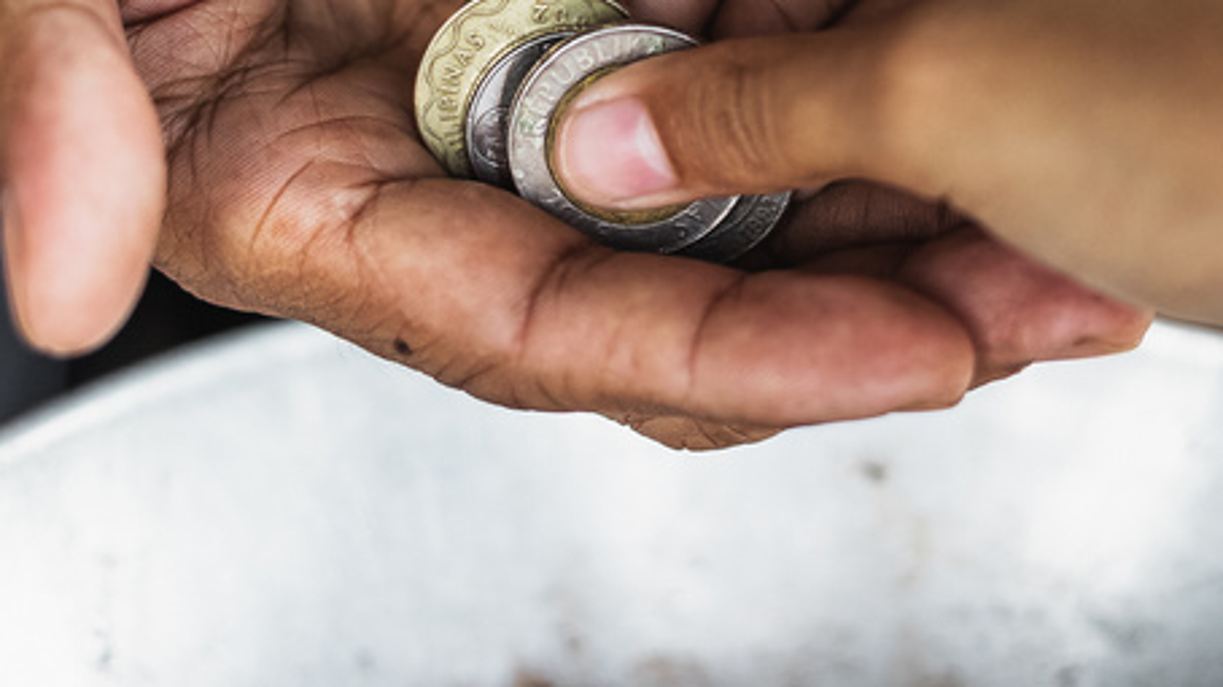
How far into the scene is the gold coloured coin at pixel (491, 47), counting from the camera, in centimeters? Return JSON. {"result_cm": 29.6}
What depth would a depth sensor at the camera report for the silver coin at pixel (542, 127), in centimeters? Return JSON. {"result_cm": 28.9}
Could you estimate how far the spot at (189, 443) is from the camera, in centimeters? Return JSON. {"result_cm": 26.1}
Depth of the spot at (227, 206) from the viewer, in centimeters? Return JSON. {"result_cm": 26.7}
Tell me the distance from the camera to the spot at (1038, 545). [centimeters] Return JSON. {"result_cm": 27.0}
Could you estimate how far the spot at (383, 429) is from the camera, in centimeters? Return JSON. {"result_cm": 26.8}
In three-dimensional space, how far apart are the gold coloured coin at pixel (491, 47) and the silver coin at pixel (542, 127), in centimeters? Return JSON. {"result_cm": 1.3}
